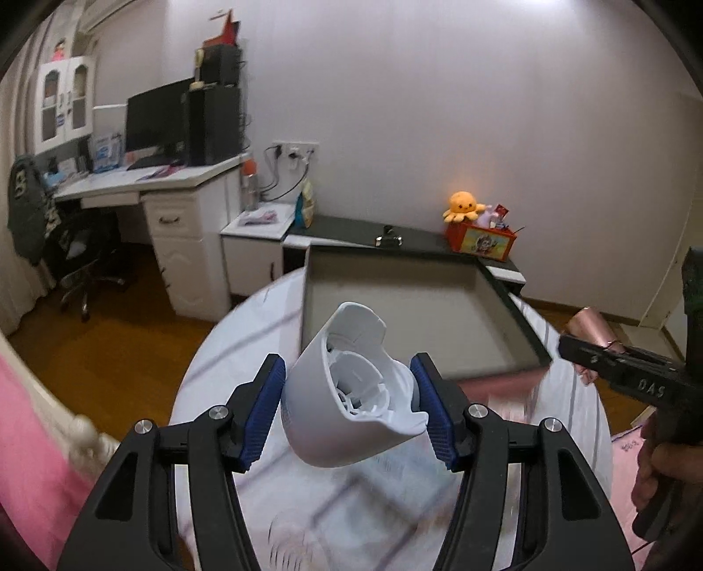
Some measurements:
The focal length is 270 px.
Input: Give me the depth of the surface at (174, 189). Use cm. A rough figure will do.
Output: 84 cm.
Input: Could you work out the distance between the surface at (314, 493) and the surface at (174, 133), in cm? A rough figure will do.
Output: 155 cm.
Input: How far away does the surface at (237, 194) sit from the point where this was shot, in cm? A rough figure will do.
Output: 121 cm.
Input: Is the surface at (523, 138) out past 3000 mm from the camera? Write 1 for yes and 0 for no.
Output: 0
